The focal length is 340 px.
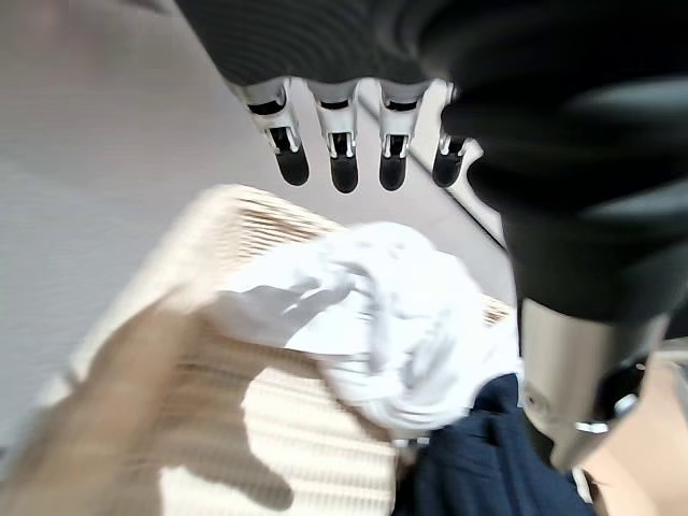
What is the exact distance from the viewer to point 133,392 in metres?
0.17

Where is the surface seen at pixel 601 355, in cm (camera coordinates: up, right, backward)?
(-1.5, 4.7, -6.4)

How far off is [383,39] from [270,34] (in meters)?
0.02

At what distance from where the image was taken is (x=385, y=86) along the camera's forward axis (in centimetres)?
11.9

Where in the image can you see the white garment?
(398, 312)

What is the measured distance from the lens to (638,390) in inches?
2.75

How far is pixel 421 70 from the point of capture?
0.218ft

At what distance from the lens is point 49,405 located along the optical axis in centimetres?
12.3

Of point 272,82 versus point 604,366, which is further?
point 272,82

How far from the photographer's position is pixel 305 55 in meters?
0.07

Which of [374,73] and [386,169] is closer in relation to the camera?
[374,73]

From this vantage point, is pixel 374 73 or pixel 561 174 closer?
pixel 561 174

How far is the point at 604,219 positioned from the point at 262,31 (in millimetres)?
71

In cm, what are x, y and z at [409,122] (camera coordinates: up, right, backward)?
(6.7, 2.5, -14.6)

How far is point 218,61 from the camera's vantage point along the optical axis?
0.08 m

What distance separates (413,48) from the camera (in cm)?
5.9

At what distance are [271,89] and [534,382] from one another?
0.11m

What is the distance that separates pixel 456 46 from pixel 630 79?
0.02 metres
